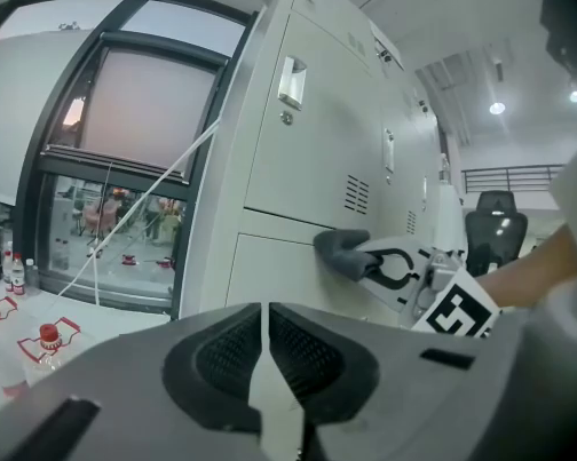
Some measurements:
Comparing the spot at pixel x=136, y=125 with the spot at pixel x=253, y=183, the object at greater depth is the spot at pixel x=136, y=125.
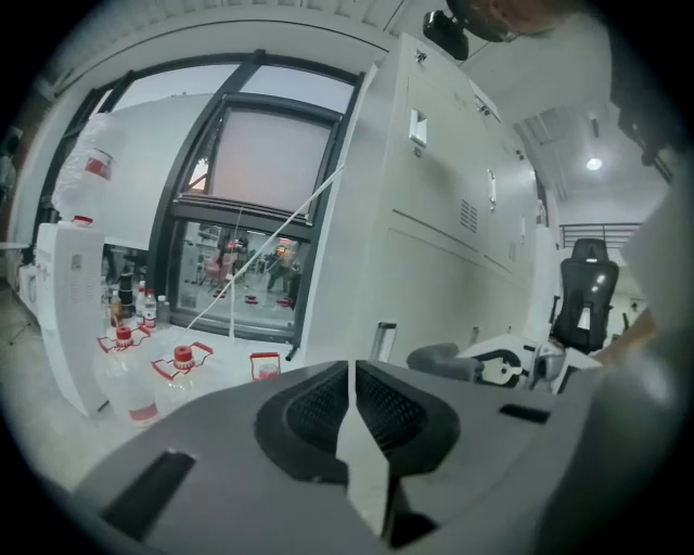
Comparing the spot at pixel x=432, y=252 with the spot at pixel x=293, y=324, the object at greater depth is the spot at pixel x=293, y=324.
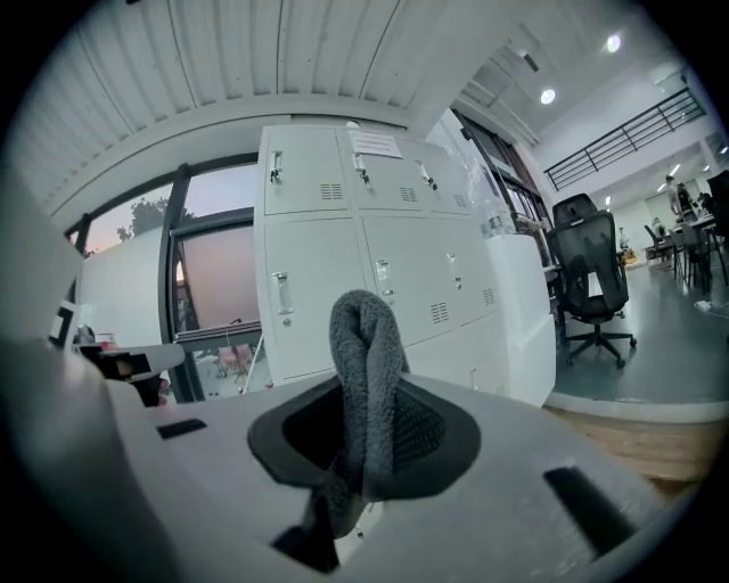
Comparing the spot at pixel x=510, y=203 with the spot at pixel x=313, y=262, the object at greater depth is the spot at pixel x=510, y=203.
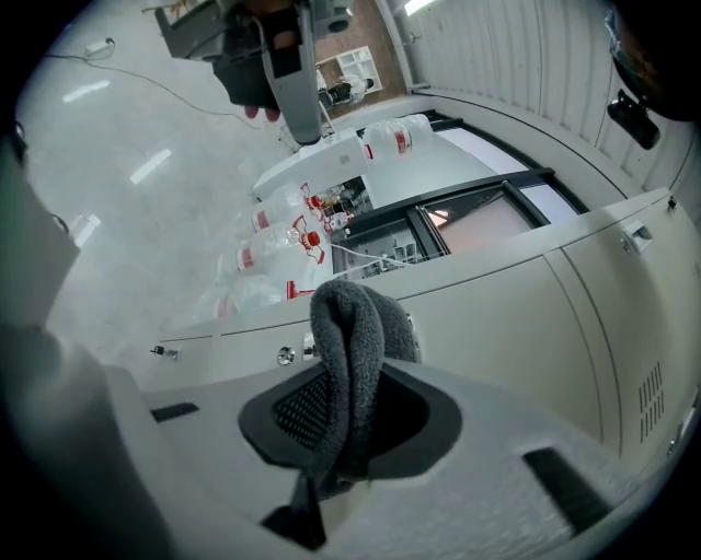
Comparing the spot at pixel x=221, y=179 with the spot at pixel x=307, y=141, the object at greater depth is the spot at pixel x=221, y=179.
